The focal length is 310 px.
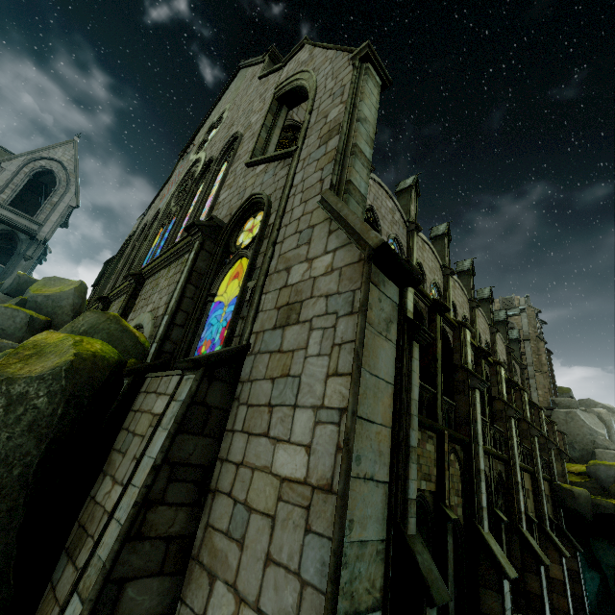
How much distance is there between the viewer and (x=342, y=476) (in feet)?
10.1

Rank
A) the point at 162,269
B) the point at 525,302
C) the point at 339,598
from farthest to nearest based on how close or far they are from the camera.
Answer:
the point at 525,302 → the point at 162,269 → the point at 339,598

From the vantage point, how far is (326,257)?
5.17 m

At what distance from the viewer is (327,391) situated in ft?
12.7

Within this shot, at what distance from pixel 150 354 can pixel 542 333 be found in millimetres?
54796

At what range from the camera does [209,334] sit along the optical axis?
819 centimetres

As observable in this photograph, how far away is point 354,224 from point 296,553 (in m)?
4.17

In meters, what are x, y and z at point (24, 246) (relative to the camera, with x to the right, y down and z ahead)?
(-22.20, -4.79, 24.12)

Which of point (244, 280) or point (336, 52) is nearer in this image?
point (244, 280)

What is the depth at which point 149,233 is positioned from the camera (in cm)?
1858

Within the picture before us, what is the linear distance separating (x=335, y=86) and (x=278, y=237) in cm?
493

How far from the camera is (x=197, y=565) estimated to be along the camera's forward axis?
13.5 feet

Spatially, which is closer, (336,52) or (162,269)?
(336,52)

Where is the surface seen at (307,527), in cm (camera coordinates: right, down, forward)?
(-1, 233, 326)

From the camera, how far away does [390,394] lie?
4.02m

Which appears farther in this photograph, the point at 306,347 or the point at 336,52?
the point at 336,52

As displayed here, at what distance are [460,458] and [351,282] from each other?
38.9 feet

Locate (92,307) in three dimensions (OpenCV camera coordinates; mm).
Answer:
(-13041, -29, 18672)

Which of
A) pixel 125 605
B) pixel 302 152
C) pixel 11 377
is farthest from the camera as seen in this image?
pixel 302 152

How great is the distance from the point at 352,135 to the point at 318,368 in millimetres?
5118

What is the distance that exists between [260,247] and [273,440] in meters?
4.59

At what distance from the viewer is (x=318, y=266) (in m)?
5.20

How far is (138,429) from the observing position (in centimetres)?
602
